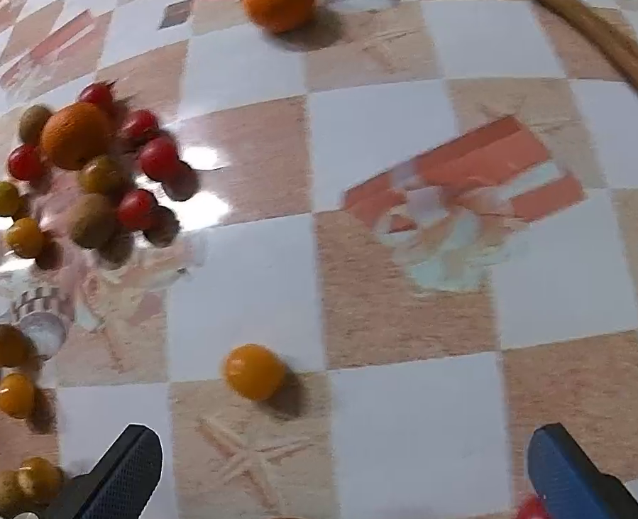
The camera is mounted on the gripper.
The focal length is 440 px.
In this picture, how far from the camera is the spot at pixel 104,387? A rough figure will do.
17 cm
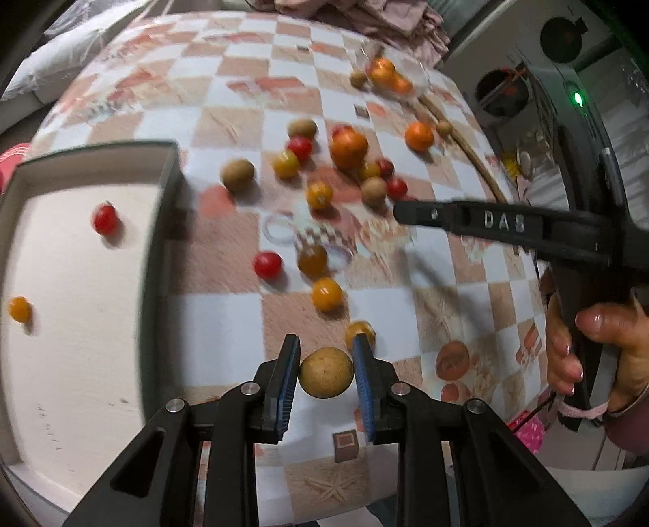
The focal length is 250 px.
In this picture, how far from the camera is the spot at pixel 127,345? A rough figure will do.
12 cm
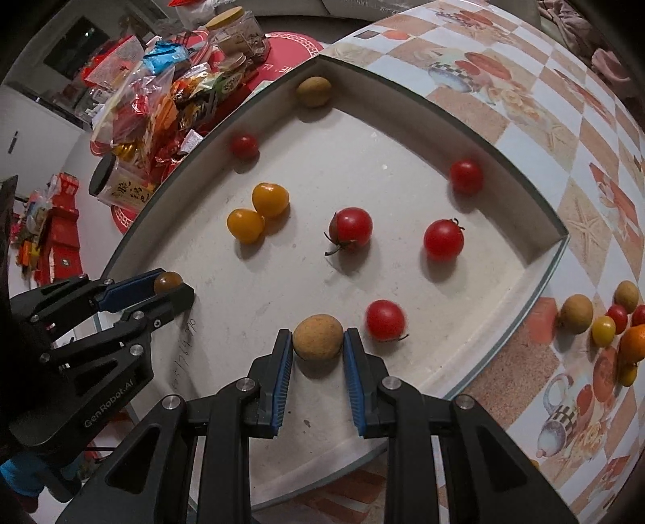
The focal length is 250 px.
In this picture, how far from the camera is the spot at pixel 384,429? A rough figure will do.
7 cm
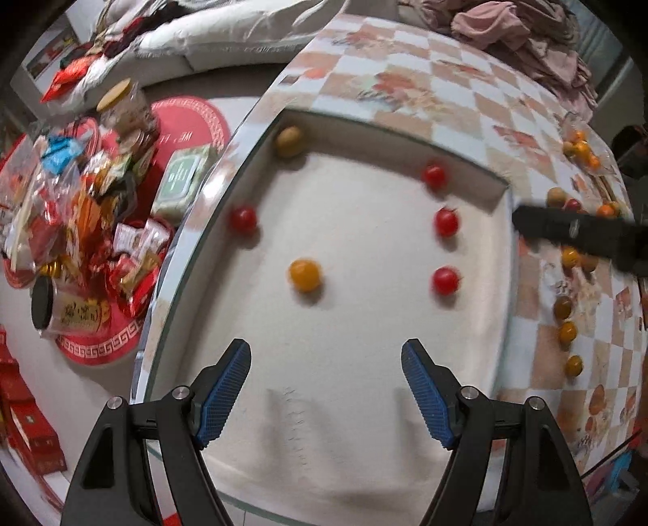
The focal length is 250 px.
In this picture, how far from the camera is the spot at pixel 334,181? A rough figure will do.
19 cm
